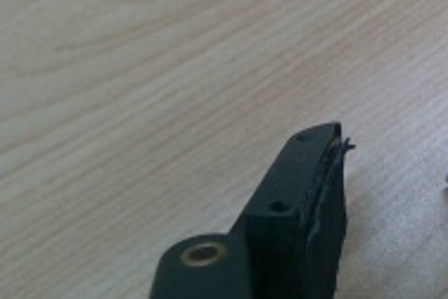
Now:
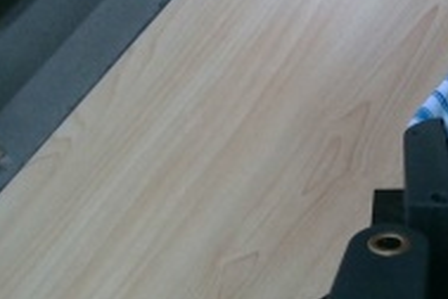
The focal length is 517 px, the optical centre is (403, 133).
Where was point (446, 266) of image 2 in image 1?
on the gripper
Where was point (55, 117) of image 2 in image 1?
out of view
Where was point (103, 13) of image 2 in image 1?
out of view
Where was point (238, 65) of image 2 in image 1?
out of view
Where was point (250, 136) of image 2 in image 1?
out of view
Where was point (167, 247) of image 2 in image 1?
out of view
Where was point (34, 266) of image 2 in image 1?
out of view
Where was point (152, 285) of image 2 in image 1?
out of view
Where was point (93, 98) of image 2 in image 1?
out of view
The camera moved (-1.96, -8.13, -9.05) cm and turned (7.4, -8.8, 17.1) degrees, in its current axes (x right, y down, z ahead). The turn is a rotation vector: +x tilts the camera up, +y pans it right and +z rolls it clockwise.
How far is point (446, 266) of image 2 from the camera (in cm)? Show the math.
Match in image 1: it moves with the camera, so can't triangulate
Depth ≈ 7.8 cm
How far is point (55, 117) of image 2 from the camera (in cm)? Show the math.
Match in image 1: out of view, so can't triangulate
Depth ≈ 114.6 cm
